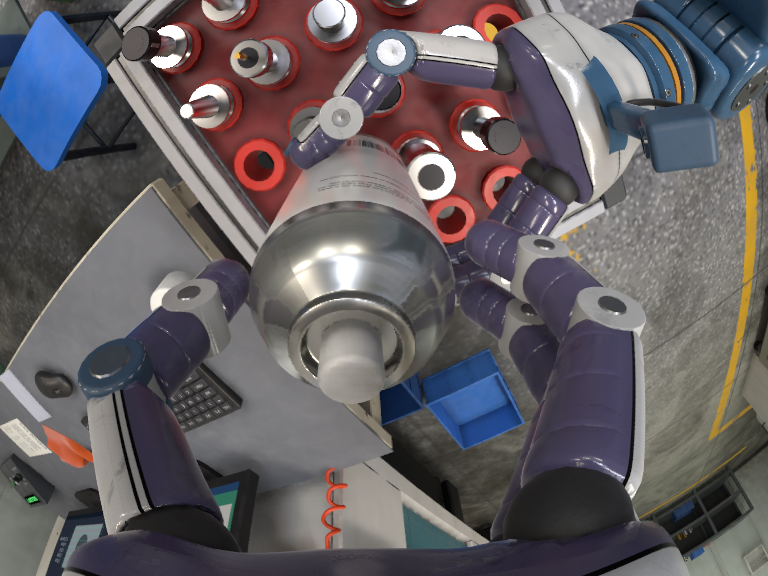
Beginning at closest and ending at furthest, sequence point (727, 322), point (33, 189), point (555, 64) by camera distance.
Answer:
1. point (555, 64)
2. point (33, 189)
3. point (727, 322)

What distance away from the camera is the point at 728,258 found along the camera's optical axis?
4.427 ft

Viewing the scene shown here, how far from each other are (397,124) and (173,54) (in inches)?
9.89

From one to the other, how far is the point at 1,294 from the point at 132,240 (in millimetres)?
1837

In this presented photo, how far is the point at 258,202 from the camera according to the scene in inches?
16.05

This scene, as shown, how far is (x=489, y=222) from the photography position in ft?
0.385

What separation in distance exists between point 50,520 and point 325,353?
11.000 feet

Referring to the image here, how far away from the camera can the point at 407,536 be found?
2.889 ft

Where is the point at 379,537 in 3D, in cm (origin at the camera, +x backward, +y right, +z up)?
(-71.4, -1.0, -56.6)

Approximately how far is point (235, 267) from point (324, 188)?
4.1 centimetres

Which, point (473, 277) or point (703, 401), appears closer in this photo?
point (473, 277)

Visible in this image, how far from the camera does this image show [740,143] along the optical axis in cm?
103.6

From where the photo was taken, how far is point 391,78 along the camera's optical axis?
0.134 m

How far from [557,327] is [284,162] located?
0.355 m

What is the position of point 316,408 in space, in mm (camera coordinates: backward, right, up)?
(-590, -112, -200)

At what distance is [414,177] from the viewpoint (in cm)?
30.3

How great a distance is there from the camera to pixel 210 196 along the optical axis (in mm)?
369

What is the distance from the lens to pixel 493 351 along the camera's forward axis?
151.1cm

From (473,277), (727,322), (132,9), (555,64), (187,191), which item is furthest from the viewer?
(727,322)

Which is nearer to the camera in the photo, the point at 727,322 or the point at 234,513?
the point at 234,513

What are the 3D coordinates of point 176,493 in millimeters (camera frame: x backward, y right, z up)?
(-47, -34, -33)

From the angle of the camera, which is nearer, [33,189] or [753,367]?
[33,189]

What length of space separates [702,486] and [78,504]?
633.6 centimetres
